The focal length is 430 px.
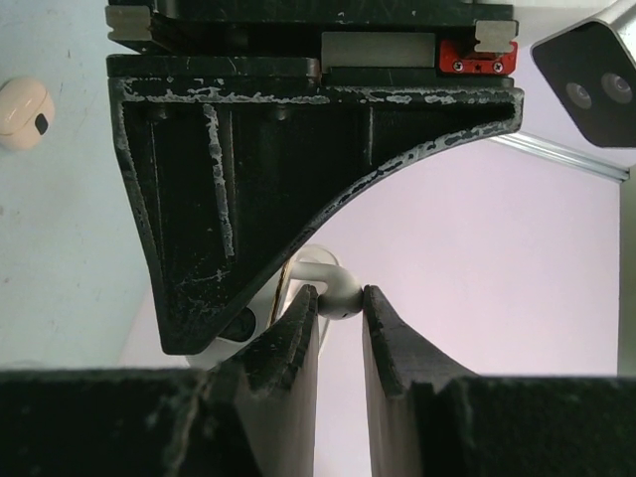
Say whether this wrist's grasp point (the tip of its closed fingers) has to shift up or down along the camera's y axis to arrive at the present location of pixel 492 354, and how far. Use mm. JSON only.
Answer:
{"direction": "down", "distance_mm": 200}

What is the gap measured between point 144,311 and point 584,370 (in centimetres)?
82.6

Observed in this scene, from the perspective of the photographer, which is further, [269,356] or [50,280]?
[50,280]

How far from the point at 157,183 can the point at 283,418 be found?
8.5cm

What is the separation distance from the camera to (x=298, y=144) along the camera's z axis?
0.114 metres

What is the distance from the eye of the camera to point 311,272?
14.9 centimetres

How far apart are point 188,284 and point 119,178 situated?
1.608ft

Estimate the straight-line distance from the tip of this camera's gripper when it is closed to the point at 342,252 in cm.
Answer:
69.7

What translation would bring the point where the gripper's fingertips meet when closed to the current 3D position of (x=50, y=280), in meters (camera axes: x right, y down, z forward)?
(-0.293, 0.027, 0.321)

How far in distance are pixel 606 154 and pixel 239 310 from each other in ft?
3.313

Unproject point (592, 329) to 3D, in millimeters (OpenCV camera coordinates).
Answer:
(541, 179, 807)

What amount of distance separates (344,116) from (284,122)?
0.016 metres

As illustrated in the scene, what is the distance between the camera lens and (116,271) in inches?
24.97

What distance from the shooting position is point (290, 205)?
0.391ft

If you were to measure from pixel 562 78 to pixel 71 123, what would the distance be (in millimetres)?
435

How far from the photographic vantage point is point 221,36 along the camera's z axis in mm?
102

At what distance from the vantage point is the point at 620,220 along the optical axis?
882mm

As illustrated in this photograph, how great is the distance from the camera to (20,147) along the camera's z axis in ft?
1.116

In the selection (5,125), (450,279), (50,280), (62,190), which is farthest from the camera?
(450,279)

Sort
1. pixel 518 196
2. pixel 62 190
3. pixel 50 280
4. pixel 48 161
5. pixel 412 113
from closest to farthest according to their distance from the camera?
pixel 412 113, pixel 48 161, pixel 62 190, pixel 50 280, pixel 518 196

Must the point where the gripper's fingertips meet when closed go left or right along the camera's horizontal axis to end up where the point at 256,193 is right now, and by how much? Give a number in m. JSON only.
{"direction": "left", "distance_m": 0.024}

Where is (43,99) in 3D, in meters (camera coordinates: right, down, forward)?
(-0.213, -0.108, 0.342)

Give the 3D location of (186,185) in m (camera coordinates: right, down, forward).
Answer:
(-0.036, -0.015, 0.119)

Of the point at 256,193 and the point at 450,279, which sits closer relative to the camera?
the point at 256,193

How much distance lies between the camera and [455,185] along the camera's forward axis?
89.3 cm

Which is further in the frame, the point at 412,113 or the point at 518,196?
the point at 518,196

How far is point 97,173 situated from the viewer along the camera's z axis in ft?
1.642
